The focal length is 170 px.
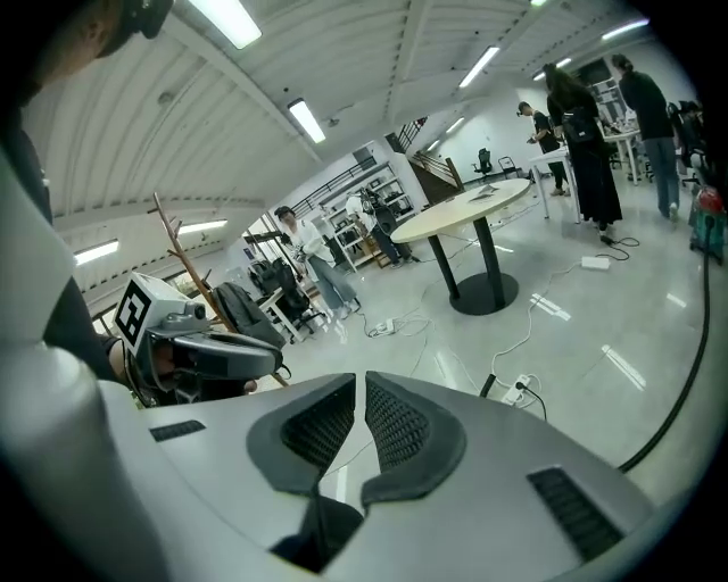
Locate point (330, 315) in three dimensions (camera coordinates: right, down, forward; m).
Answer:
(-0.474, 0.443, 2.646)

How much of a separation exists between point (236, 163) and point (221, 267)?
304.8 cm

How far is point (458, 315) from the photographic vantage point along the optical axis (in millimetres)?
1235

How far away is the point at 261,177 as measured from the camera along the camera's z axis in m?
2.824

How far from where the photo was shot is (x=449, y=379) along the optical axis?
2.824ft

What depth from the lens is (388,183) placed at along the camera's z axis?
3651 millimetres

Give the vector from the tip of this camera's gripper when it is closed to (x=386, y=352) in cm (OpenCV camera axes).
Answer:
(21.3, 48.2, 123.1)

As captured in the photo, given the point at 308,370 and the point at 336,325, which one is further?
the point at 336,325

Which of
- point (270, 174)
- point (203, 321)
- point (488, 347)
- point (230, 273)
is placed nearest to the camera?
point (203, 321)

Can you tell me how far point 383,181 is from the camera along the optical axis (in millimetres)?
3735

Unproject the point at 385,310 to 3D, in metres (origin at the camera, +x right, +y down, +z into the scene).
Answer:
(0.274, 0.269, 1.921)

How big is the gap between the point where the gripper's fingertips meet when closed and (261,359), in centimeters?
10.3

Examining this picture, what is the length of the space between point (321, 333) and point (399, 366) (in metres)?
1.394

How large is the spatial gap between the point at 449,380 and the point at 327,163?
4.912 metres

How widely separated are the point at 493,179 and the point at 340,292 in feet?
20.576

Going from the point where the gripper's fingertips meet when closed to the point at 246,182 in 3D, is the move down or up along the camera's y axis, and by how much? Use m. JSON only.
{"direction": "up", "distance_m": 2.071}

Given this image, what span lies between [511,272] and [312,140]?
3581 mm

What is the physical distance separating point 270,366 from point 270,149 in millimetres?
3438

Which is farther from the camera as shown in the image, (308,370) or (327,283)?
(327,283)

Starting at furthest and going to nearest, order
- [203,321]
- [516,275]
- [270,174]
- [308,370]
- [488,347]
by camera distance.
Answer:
[270,174] → [308,370] → [516,275] → [488,347] → [203,321]

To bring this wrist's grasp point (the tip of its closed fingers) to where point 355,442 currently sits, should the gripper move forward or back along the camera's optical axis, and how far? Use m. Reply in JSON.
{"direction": "forward", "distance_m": 0.693}

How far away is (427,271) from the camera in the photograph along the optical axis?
2.167 metres

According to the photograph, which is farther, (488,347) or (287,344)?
(287,344)

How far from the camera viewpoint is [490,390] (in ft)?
2.187

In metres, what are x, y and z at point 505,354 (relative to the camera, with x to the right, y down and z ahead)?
(0.815, 0.378, 0.765)

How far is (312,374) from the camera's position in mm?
1584

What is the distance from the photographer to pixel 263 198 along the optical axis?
12.071 ft
